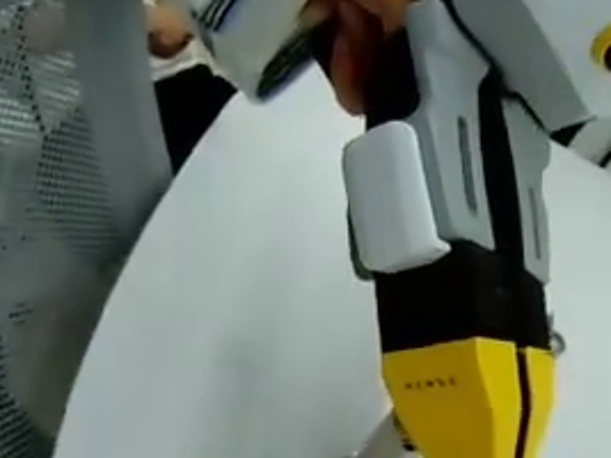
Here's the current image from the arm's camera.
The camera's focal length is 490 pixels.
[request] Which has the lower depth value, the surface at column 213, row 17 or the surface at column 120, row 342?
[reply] the surface at column 213, row 17
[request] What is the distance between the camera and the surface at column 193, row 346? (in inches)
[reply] ~8.8 inches
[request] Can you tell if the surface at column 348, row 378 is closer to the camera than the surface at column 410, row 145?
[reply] nope
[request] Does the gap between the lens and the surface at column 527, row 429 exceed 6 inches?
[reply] nope
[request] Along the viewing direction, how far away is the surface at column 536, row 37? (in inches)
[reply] ~4.4 inches
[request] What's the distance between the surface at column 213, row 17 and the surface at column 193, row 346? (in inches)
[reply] ~5.6 inches
